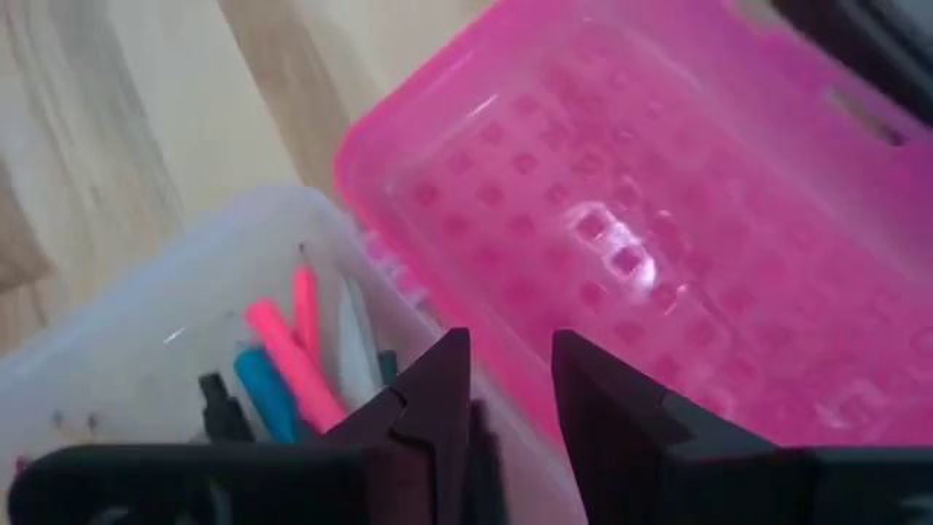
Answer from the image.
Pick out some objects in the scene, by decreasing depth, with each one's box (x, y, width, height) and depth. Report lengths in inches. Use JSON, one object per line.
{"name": "pink plastic basket", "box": [337, 0, 596, 445], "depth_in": 7.1}
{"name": "clear plastic container", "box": [0, 187, 582, 337], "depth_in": 6.2}
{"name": "pink marker", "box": [292, 267, 27, 99], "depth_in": 6.2}
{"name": "black object", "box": [378, 350, 20, 36], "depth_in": 6.0}
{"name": "black object", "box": [198, 373, 57, 69], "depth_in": 5.7}
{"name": "blue marker", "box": [233, 347, 78, 96], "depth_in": 5.5}
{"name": "pink marker", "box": [246, 299, 101, 134], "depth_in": 5.2}
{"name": "black object", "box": [462, 402, 47, 123], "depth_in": 4.8}

